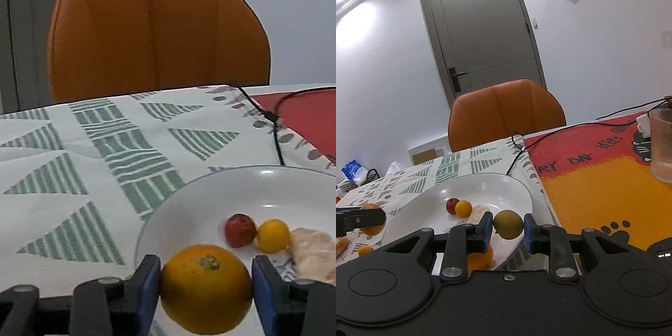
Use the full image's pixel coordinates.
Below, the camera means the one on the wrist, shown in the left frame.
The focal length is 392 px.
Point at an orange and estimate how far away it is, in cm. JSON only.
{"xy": [205, 289], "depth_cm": 12.6}
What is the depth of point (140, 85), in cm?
75.2
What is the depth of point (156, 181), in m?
0.353
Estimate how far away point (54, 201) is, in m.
0.312
